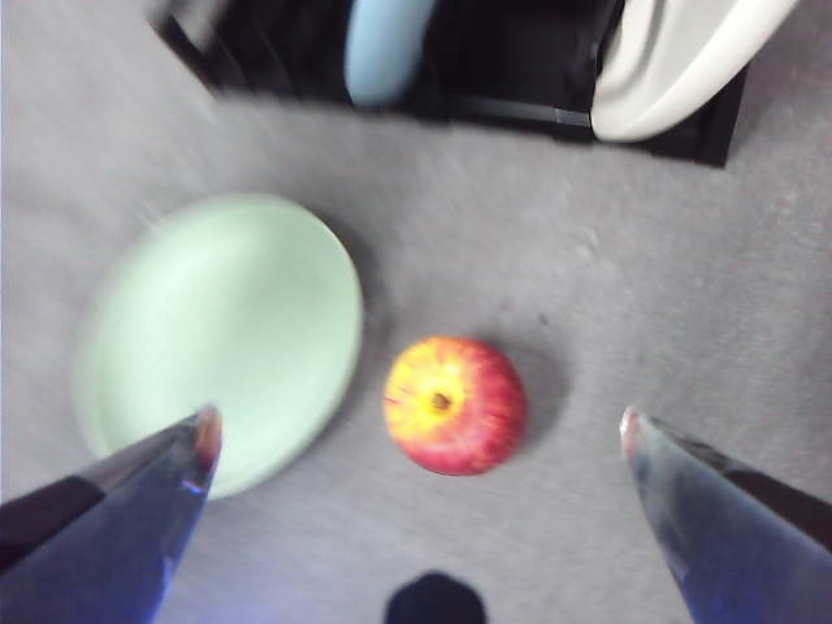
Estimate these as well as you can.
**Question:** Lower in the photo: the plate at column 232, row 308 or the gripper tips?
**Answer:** The gripper tips

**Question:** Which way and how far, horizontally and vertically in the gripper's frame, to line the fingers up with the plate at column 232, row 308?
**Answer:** Left 5in, then down 3in

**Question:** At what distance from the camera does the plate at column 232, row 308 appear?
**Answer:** Roughly 16in

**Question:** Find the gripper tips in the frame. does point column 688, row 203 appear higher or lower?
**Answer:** Higher

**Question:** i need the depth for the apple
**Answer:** Roughly 11in

